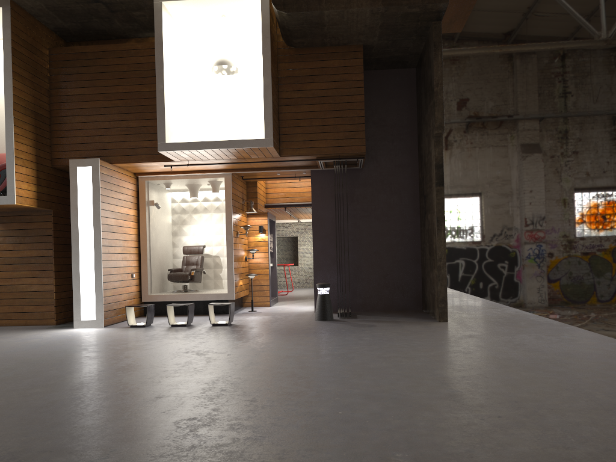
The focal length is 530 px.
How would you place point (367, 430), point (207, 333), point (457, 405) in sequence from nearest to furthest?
point (367, 430)
point (457, 405)
point (207, 333)

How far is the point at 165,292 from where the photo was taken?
12.1 metres

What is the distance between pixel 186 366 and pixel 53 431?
7.36ft

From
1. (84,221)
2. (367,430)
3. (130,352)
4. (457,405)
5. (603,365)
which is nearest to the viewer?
(367,430)

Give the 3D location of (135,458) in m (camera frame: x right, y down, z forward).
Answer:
(-1.03, 1.19, 3.16)

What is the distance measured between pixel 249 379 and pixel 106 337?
13.8 ft

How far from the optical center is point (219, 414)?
401cm

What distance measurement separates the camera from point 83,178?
9.71 metres

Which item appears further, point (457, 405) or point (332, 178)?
point (332, 178)

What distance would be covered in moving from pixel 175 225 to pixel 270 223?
2.53 metres

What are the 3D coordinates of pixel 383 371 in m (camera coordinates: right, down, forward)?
(0.76, 1.15, 5.37)

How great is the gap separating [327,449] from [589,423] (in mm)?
1801

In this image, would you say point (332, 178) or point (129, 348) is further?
point (332, 178)

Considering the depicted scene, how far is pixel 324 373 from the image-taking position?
536 cm

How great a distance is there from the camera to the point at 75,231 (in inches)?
383

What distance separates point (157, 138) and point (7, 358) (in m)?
4.97

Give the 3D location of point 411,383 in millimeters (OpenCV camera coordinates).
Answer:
(935, 1141, 4831)

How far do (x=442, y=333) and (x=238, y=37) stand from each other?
23.3 ft

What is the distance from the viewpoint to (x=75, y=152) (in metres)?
10.2

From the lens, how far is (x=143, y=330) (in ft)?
29.9

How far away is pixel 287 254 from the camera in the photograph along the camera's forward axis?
2173 centimetres

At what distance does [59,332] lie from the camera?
9118 mm

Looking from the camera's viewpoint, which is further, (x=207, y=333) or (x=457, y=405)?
(x=207, y=333)
